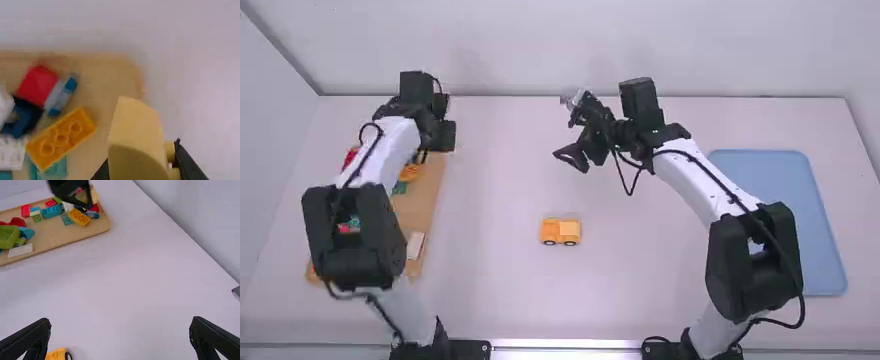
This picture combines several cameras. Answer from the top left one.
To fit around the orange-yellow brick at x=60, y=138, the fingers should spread 1.3 inches.
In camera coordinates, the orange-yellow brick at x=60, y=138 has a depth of 7.7 inches.
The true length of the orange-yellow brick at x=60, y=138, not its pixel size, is 2.8 inches.
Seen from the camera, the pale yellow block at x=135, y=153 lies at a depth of 2.5 inches.
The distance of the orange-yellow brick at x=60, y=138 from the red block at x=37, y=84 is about 2.3 inches.
